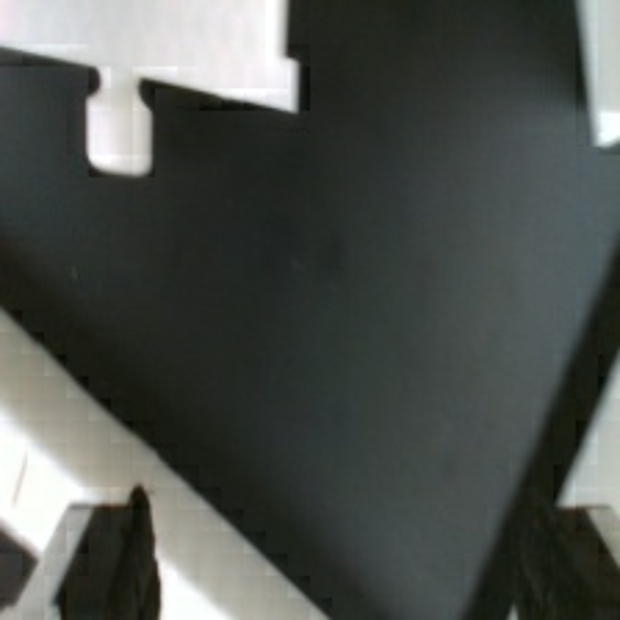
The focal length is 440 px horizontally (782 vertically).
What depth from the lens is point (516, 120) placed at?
0.166 m

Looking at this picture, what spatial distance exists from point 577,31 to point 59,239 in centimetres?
19.7

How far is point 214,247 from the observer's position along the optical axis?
0.167 m

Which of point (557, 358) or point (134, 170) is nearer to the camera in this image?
point (134, 170)

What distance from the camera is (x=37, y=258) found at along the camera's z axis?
164 millimetres

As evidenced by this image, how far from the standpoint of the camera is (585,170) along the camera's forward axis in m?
0.170

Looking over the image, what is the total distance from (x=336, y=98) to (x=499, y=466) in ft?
0.358

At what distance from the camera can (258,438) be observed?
177mm

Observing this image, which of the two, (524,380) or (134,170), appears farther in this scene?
(524,380)

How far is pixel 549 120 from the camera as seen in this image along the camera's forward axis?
0.166 meters

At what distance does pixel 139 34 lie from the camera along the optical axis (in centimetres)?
11.7

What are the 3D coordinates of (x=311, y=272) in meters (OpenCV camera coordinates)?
(-0.001, -0.007, 0.169)

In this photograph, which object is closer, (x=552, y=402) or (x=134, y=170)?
(x=134, y=170)

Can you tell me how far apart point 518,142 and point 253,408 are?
11.8 cm

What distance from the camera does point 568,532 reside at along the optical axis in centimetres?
7.6

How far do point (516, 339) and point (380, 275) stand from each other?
0.058 m

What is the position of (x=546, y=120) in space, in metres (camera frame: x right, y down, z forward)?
(0.088, -0.039, 0.166)

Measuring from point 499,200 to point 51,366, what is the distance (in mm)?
176

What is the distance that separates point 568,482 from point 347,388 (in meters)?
0.098

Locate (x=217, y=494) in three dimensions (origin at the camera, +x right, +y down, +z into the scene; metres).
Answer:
(-0.040, 0.044, 0.179)

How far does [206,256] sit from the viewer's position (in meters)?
0.167
